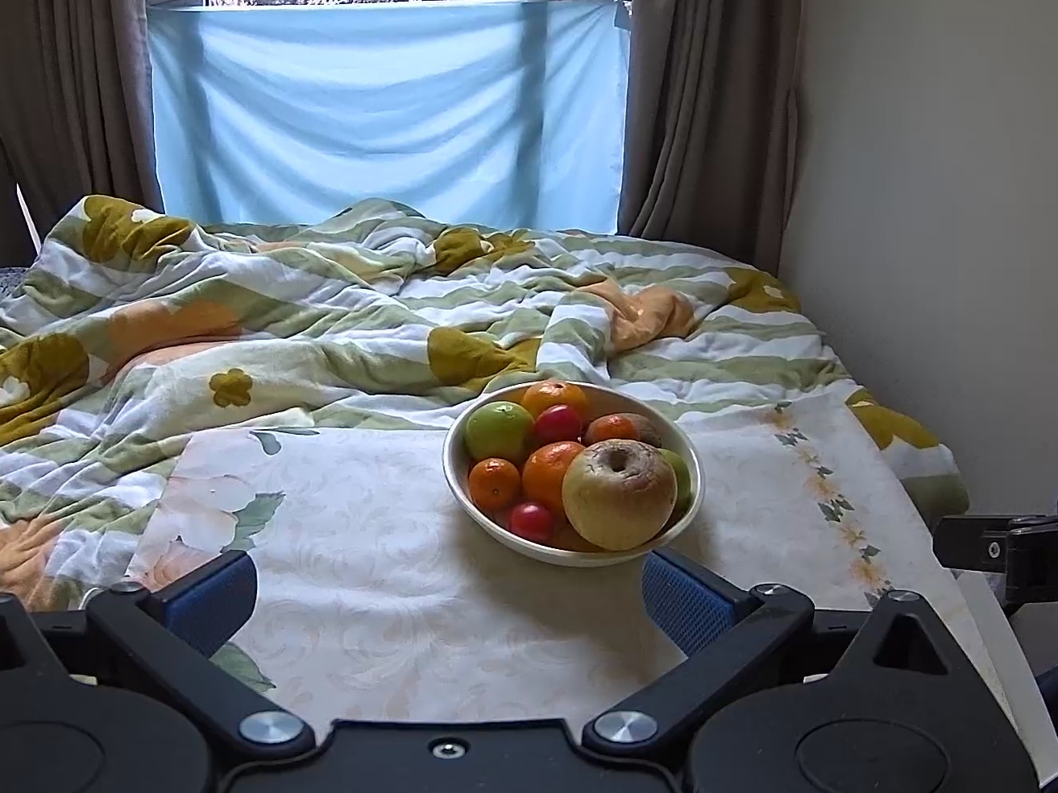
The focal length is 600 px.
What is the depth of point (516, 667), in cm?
33.1
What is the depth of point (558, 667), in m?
0.33
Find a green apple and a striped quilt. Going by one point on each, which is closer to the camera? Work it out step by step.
Green apple: pixel (499, 427), depth ≈ 43.5 cm
Striped quilt: pixel (12, 457), depth ≈ 72.1 cm
Compare the depths: 43.5 < 72.1
Answer: green apple
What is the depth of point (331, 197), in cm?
153.8
